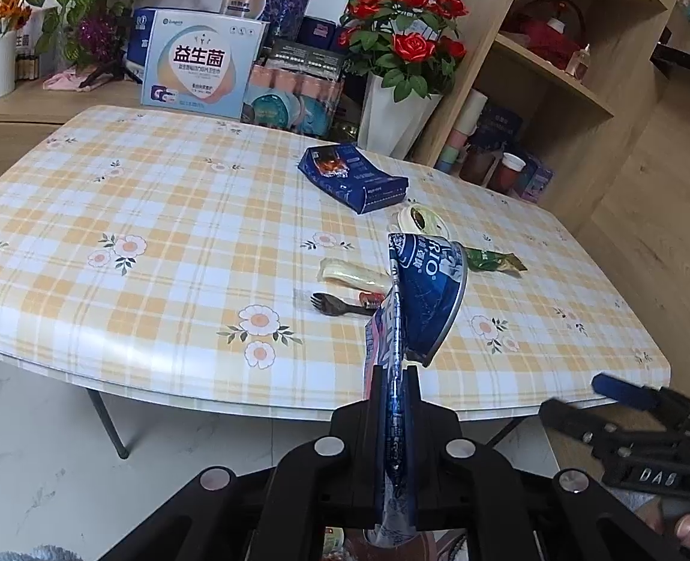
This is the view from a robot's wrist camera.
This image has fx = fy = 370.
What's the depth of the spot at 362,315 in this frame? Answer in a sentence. The spot at 362,315 sits about 38.6 cm away.
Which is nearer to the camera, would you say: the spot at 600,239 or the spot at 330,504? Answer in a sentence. That would be the spot at 330,504.
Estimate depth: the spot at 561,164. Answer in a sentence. I'd say 89.9 cm.
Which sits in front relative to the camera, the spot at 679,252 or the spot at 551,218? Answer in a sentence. That would be the spot at 679,252.
